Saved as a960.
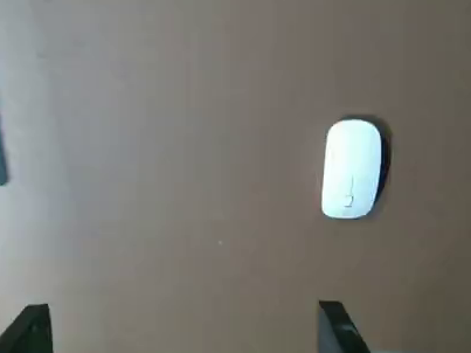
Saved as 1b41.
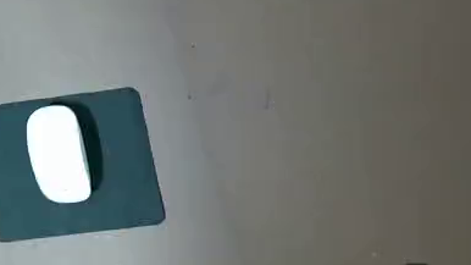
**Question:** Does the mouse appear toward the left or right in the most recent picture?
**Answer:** Left

